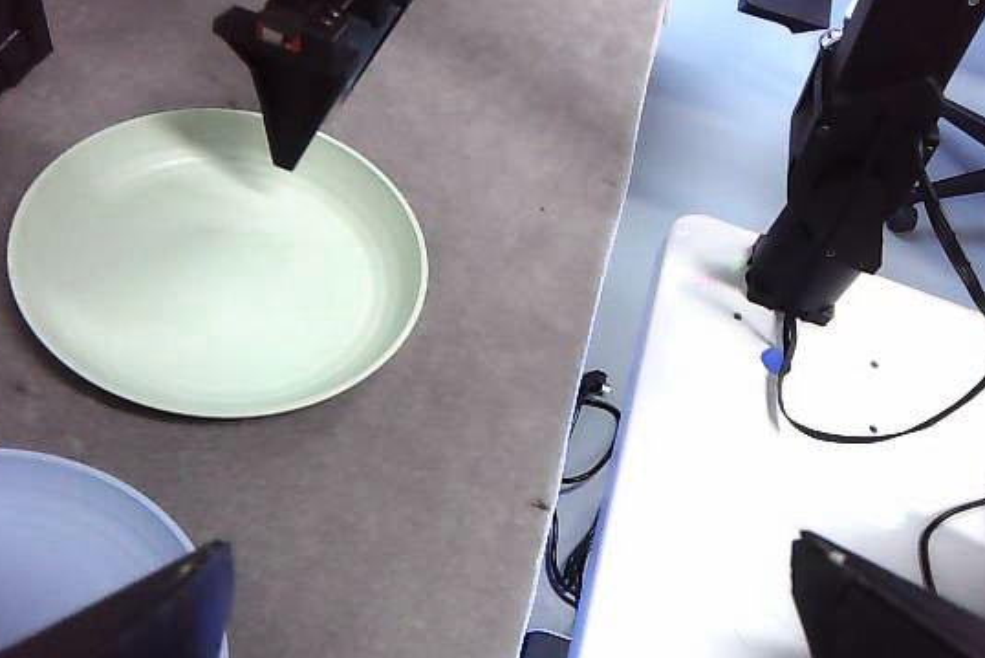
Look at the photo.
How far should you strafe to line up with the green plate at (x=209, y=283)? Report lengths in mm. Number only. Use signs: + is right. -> -160
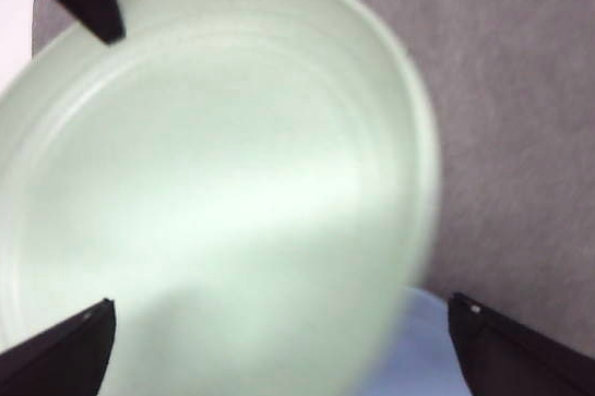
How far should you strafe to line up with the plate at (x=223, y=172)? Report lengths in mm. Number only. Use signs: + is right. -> -22
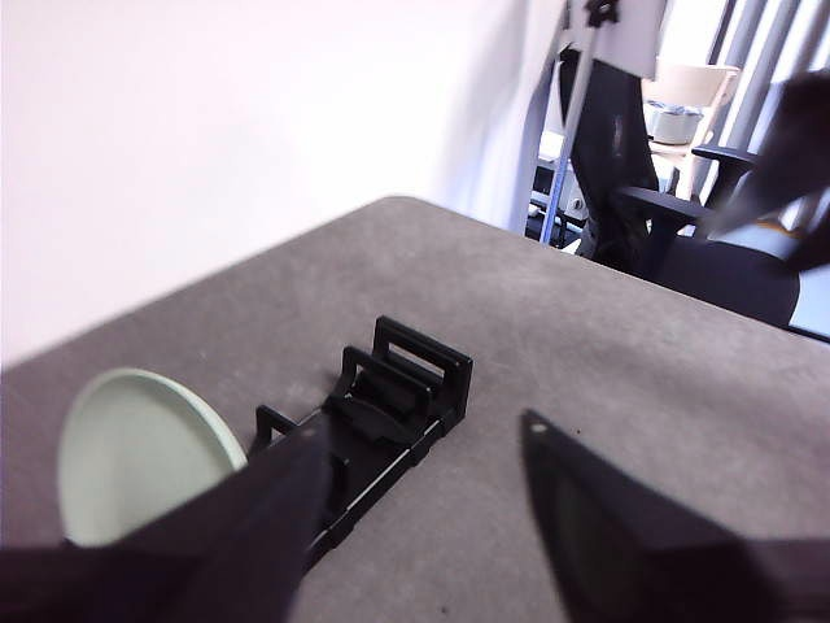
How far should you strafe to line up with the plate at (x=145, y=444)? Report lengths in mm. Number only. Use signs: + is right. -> -193
